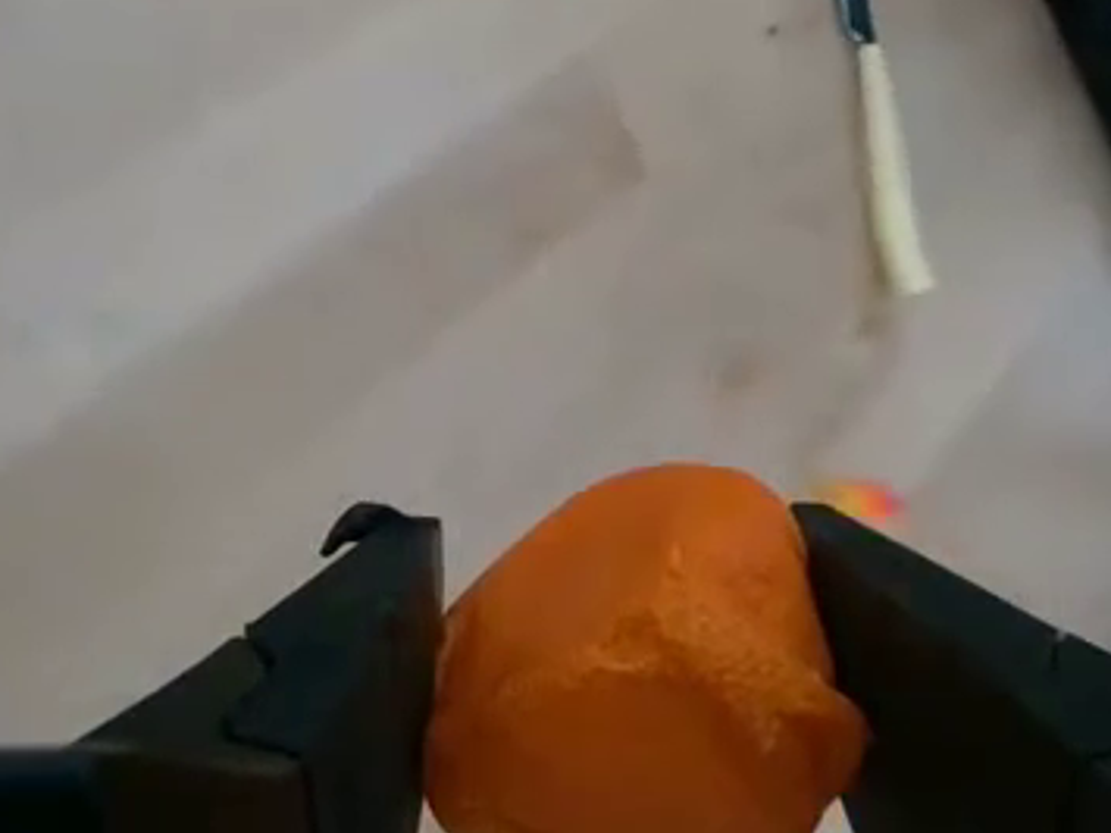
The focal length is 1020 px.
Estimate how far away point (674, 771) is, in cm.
8.1
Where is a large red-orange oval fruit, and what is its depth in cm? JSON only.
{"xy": [646, 734], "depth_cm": 8.0}
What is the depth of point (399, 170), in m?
0.324
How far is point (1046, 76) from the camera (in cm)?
51.5
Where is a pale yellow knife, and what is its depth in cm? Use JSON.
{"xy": [890, 176], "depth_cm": 43.4}
